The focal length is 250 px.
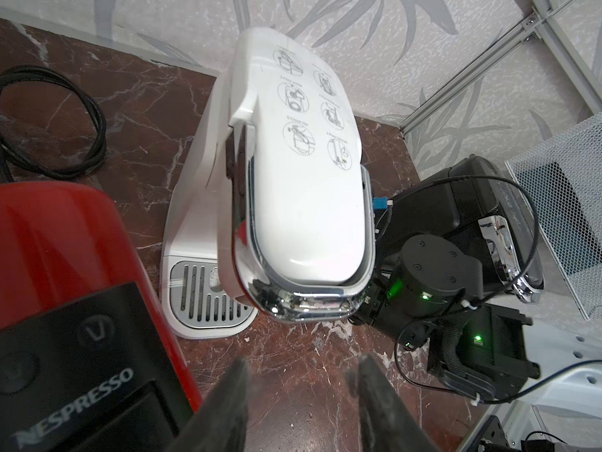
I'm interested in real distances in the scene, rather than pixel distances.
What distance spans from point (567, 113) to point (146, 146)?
0.868 meters

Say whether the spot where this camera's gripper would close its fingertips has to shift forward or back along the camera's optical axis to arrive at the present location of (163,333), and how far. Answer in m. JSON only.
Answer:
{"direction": "forward", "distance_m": 0.027}

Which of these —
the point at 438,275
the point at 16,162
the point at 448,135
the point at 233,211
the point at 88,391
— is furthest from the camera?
the point at 448,135

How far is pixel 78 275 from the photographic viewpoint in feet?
0.359

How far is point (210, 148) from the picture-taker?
0.581 ft

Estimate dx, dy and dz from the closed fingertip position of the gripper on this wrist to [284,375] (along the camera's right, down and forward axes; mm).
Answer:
(-23, 136, 242)

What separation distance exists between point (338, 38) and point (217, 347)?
56.2 centimetres

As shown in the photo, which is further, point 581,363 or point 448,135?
point 448,135

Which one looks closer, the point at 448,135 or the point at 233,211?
the point at 233,211

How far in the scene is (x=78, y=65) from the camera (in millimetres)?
333

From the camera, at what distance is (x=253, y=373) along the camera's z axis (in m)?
0.317

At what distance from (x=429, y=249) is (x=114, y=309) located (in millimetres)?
232

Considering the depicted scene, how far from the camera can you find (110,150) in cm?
31.9

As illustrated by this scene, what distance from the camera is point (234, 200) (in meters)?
0.143

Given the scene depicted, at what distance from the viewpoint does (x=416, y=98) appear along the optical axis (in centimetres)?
77.1

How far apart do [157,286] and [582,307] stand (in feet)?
2.510

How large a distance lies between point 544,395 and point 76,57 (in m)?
0.634

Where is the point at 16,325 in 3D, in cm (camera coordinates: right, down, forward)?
(-10.0, 3.3, 9.0)

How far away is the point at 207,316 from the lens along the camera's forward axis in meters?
0.300

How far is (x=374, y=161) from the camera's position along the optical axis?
25.71 inches

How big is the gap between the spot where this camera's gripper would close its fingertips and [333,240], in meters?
0.072

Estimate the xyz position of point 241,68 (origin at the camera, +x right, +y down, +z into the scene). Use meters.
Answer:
(-0.037, -0.093, 0.159)

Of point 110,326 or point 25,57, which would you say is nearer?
point 110,326

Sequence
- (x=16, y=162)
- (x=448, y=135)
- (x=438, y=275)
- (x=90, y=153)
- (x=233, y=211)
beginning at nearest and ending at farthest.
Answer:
(x=233, y=211), (x=438, y=275), (x=16, y=162), (x=90, y=153), (x=448, y=135)

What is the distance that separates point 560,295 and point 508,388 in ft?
1.921

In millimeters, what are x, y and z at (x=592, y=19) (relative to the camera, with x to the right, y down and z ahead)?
(623, -414, 532)

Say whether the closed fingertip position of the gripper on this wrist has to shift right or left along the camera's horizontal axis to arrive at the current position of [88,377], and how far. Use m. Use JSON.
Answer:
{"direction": "left", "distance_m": 0.079}
